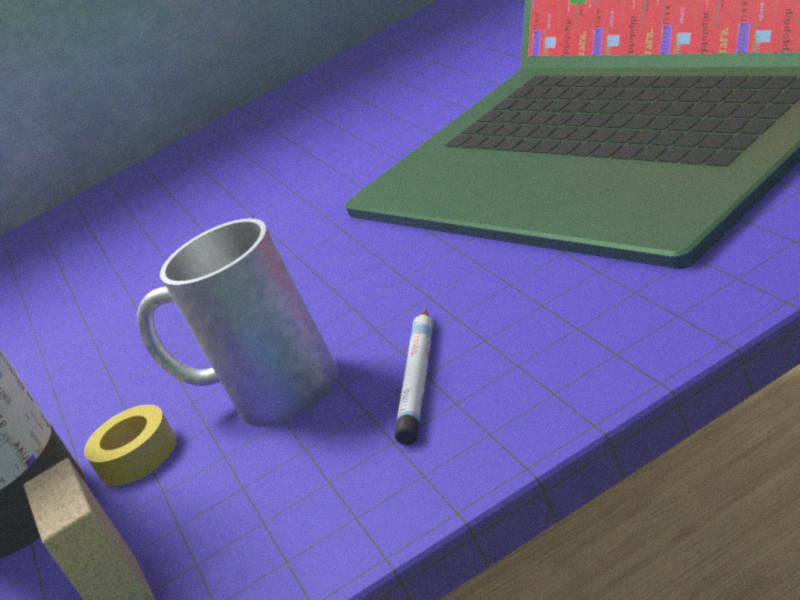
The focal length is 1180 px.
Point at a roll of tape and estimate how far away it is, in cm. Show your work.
Position in the image: (135, 454)
Edge pixels: (93, 468), (168, 422)
Size in pixels = √((168 - 93)² + (468 - 422)²) = 88 px
Actual size ≈ 5.1 cm
Distance = focal length · actual size / size in pixels = 1180 · 5.1 / 88 = 68.4 cm
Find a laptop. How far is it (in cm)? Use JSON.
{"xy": [615, 132], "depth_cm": 82.2}
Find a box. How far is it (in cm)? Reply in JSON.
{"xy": [84, 537], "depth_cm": 55.2}
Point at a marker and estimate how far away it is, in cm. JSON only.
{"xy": [414, 380], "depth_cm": 65.6}
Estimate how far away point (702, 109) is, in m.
0.797
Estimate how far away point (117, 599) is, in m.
0.569
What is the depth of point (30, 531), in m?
0.689
